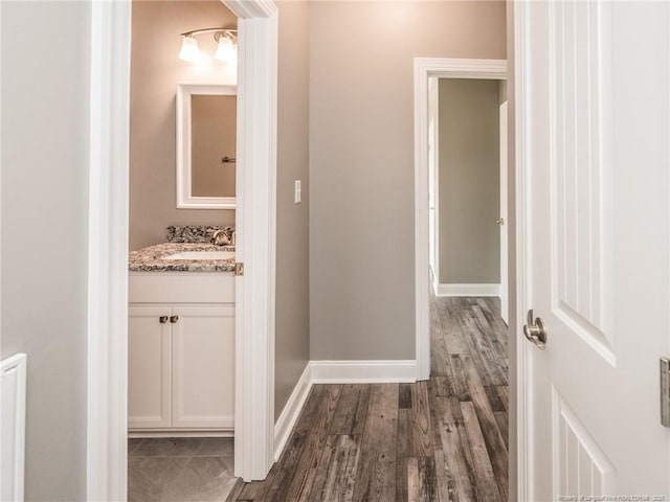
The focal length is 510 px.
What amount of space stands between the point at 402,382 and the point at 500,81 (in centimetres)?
390

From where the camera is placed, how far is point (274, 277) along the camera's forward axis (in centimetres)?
221

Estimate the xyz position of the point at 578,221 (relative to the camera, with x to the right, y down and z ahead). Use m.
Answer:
(0.44, -0.05, 0.93)

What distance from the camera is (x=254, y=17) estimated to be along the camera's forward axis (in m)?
2.02

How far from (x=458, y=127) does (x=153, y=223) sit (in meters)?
4.01

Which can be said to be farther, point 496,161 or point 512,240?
point 496,161

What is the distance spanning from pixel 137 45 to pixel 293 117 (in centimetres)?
111

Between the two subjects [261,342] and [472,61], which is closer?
[261,342]

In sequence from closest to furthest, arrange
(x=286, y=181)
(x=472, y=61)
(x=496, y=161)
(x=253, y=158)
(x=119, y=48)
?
(x=119, y=48) < (x=253, y=158) < (x=286, y=181) < (x=472, y=61) < (x=496, y=161)

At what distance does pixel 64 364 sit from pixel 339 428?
6.34 ft

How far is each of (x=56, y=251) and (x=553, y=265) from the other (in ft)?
3.13

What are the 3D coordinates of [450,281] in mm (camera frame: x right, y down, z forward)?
(1382, 369, 6102)

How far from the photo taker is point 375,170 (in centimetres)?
328

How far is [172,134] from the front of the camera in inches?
121

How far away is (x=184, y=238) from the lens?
3086 millimetres

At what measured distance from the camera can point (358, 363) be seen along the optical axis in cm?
333

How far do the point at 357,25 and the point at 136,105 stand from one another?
144cm

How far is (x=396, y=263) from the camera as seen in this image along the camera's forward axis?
3.31 metres

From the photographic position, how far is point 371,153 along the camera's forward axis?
3.27m

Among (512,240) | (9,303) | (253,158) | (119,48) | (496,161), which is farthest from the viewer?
(496,161)

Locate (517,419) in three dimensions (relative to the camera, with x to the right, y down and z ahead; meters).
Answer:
(0.50, 0.46, 1.40)

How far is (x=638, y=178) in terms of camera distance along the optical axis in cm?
70

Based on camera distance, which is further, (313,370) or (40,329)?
(313,370)
